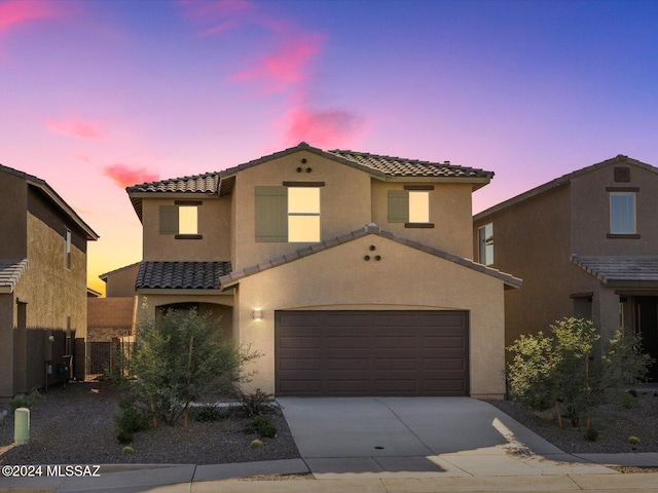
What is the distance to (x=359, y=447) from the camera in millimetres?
13711

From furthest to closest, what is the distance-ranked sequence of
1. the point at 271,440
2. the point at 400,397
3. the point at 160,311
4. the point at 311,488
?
the point at 160,311
the point at 400,397
the point at 271,440
the point at 311,488

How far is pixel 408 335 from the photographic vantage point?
1956 centimetres

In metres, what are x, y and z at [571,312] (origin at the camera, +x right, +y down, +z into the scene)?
(6.95, 1.90, 22.92)

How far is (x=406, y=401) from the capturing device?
1845cm

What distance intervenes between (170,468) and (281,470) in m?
1.70

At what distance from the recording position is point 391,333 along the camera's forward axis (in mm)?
19516

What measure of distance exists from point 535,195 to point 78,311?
16.9m

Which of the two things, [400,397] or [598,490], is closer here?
[598,490]

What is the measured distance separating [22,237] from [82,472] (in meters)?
10.2

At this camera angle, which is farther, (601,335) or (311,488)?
(601,335)

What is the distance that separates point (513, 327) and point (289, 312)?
35.3ft

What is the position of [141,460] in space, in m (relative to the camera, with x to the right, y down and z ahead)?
(-2.95, 3.37, 12.56)

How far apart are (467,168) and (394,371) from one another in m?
7.26

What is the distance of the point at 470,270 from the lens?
777 inches

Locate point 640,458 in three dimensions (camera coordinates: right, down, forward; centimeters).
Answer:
(520, 355, 1336)

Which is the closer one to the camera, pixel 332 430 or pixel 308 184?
pixel 332 430

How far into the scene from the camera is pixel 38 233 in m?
21.9

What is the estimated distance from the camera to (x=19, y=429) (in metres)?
13.5

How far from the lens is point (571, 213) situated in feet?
75.0

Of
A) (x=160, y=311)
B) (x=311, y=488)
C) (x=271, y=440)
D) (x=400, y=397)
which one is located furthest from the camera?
(x=160, y=311)

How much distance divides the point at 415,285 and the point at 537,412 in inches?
177

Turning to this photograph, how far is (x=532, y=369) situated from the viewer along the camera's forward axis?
15797 millimetres
